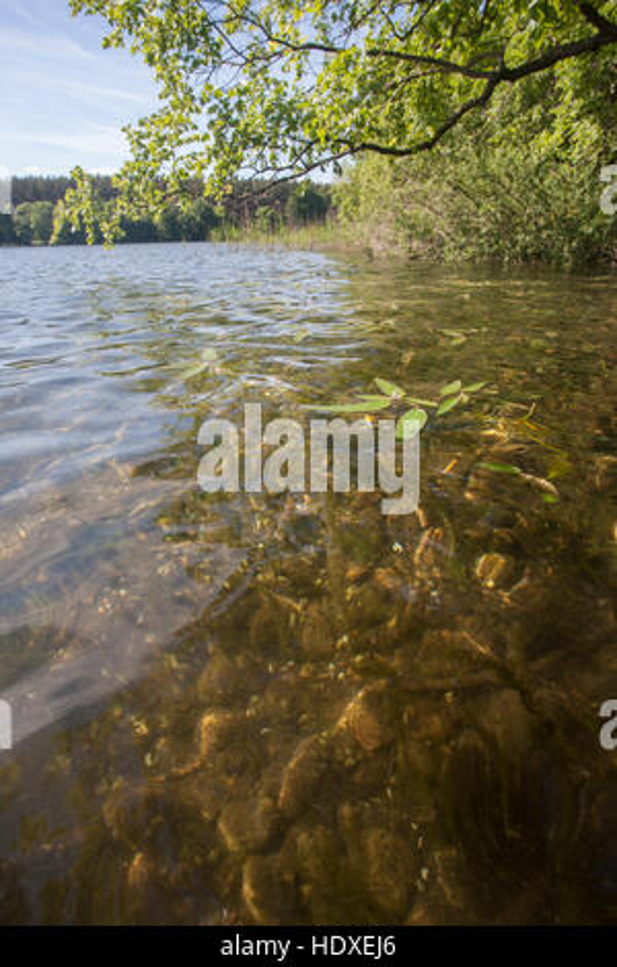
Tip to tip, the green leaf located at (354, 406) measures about 3.5 inches.
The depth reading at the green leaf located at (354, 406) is 23.7 inches.
